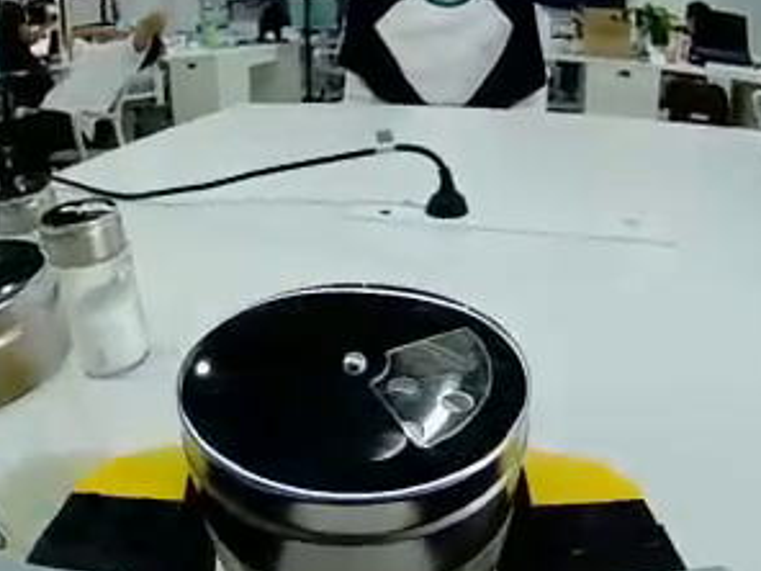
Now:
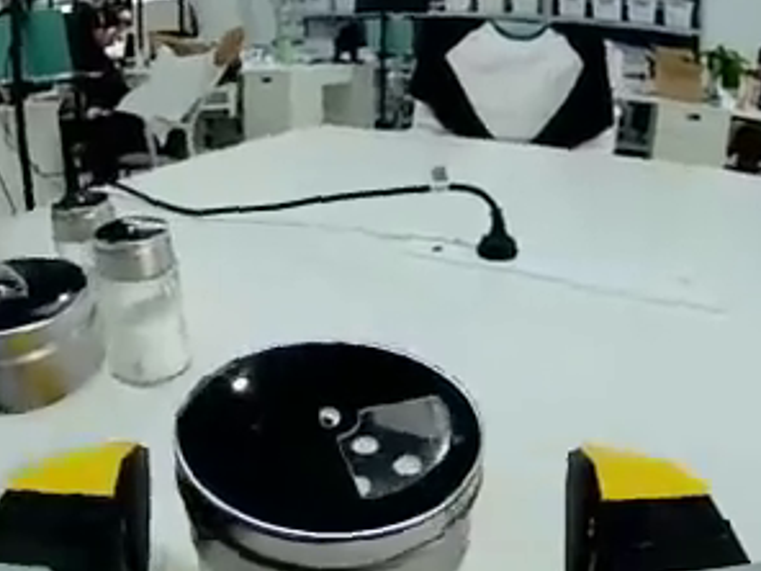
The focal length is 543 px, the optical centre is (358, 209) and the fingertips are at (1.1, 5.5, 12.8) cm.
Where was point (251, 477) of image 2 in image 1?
[273, 439]
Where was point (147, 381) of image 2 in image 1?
[109, 373]
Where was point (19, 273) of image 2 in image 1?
out of view
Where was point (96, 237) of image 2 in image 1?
[42, 224]
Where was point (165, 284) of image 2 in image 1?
[118, 267]
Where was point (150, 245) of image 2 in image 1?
[100, 225]
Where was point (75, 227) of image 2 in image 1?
[19, 217]
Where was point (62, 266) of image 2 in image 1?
[16, 248]
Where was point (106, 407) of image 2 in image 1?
[73, 401]
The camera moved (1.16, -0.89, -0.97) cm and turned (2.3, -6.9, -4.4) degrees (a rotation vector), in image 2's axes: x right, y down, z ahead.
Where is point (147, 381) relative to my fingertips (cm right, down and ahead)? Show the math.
Same point in image 1: (109, 373)
Lens distortion: too large to triangulate
Estimated depth ≈ 27.8 cm
Right of the camera ≈ -11.8 cm
Down from the camera ≈ 9.7 cm
Offset = (right, down, depth) − fingertips = (-11.8, 9.7, 27.8) − (1.1, 5.5, 12.8) = (-12.9, 4.2, 15.0) cm
Between the fingers? no
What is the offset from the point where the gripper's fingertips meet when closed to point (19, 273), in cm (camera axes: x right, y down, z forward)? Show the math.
Same point in image 1: out of view, so can't triangulate
Estimated depth ≈ 13.7 cm
Right of the camera ≈ -10.0 cm
Down from the camera ≈ 1.9 cm
Offset = (right, down, depth) − fingertips = (-10.0, 1.9, 13.7) − (1.1, 5.5, 12.8) = (-11.1, -3.6, 0.9) cm
Between the fingers? no
